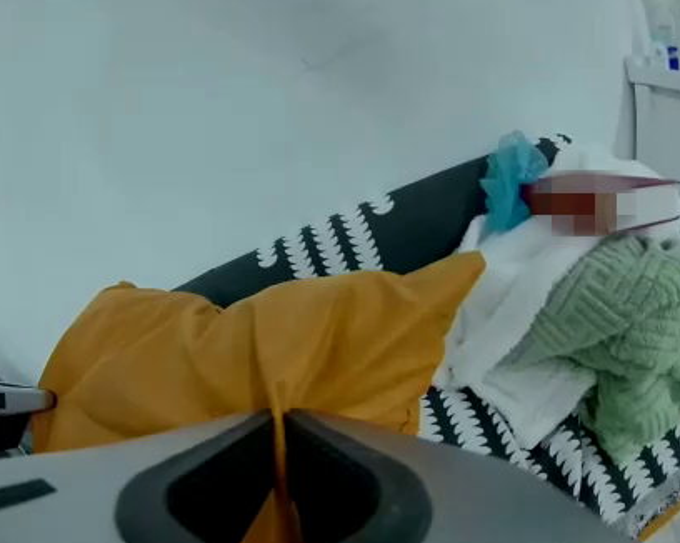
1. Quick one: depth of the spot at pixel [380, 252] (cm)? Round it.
52 cm.
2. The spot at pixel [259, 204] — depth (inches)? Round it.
20 in.
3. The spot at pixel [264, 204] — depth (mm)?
518 mm.
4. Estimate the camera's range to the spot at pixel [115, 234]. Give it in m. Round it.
0.48 m.
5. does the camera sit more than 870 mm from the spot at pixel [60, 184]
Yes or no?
No.
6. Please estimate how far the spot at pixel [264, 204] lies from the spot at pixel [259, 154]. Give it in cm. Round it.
11 cm.
